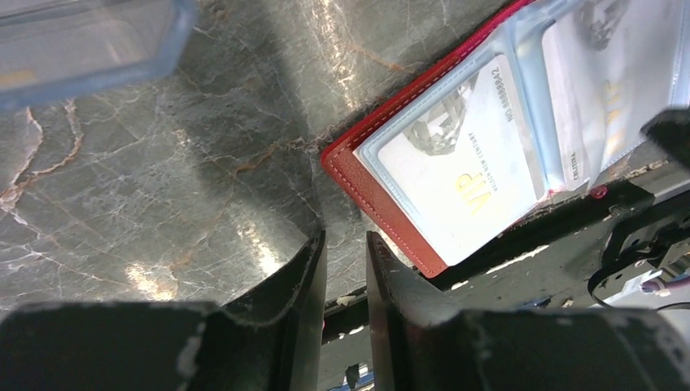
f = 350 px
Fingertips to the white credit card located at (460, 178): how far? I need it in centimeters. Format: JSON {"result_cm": 5.4}
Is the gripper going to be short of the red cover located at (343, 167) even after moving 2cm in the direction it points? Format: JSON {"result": false}
